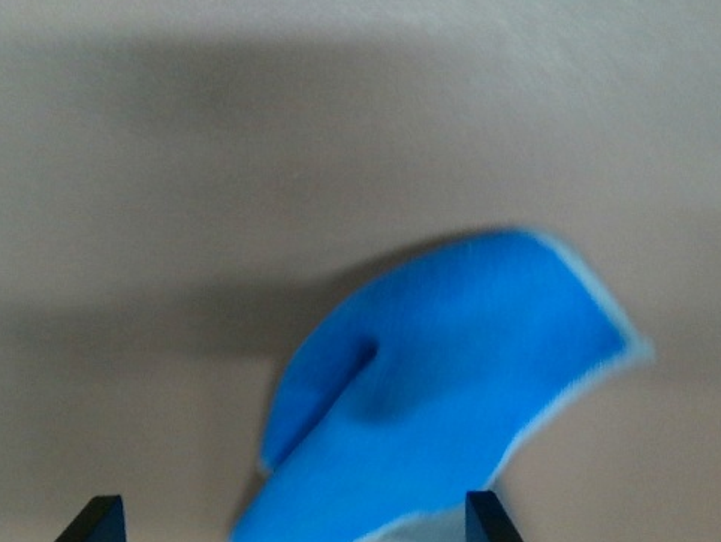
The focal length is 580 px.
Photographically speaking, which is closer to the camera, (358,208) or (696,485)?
(358,208)

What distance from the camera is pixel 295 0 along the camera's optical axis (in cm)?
20.6

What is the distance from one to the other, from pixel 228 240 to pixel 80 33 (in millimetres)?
94

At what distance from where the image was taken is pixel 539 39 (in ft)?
0.685

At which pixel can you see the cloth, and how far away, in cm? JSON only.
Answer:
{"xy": [437, 394], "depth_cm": 23.0}

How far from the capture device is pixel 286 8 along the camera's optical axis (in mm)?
207

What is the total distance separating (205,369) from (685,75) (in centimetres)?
22.4

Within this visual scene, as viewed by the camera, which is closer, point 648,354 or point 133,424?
point 648,354

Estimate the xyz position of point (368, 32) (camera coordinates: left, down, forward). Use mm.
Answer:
(-3, -85, 209)

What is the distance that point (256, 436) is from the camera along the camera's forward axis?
0.274 metres

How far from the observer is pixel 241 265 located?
9.55 inches

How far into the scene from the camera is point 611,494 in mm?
279

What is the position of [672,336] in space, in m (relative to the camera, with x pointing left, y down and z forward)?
(-0.132, 0.028, 0.249)

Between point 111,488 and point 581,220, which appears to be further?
point 111,488

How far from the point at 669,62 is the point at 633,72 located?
0.012 metres

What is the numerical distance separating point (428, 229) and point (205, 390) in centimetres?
12.6

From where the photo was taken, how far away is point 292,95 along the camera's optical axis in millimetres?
217

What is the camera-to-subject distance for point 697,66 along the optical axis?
0.692 feet
